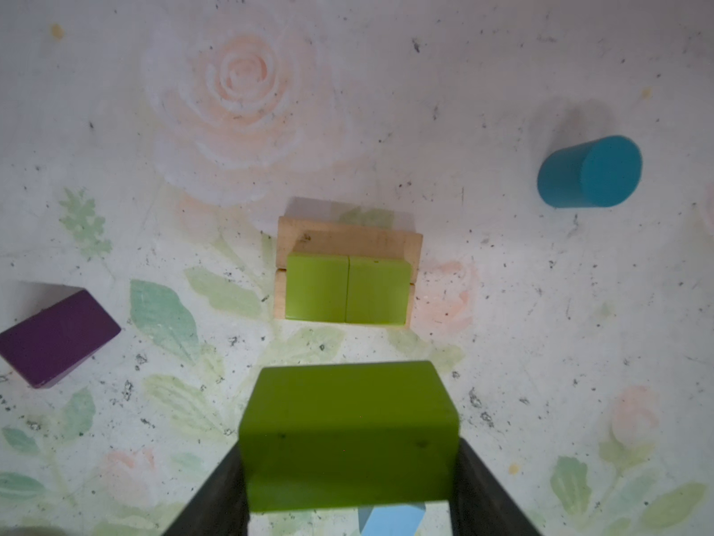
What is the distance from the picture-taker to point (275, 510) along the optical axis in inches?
3.19

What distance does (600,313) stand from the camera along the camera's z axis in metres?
0.188

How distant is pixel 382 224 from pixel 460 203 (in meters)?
0.045

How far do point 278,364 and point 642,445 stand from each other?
0.257m

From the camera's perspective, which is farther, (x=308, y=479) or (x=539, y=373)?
(x=539, y=373)

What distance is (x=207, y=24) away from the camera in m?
0.149

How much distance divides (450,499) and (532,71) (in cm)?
18.7

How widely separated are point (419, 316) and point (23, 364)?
20.3 cm

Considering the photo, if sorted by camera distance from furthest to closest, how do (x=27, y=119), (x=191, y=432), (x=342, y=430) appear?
(x=191, y=432) → (x=27, y=119) → (x=342, y=430)

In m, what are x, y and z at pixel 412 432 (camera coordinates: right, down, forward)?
(0.015, 0.042, 0.079)

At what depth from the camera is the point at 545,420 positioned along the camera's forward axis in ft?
0.650

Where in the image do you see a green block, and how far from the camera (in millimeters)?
(349,431), 77 millimeters

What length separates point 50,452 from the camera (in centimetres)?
17.8

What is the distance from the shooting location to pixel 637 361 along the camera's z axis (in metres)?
0.195

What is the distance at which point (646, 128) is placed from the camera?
0.172m

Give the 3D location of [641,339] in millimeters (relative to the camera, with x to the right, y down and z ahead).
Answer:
(182, 43, 193)

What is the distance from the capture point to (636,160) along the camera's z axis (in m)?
0.142

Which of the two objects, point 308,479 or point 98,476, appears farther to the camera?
point 98,476
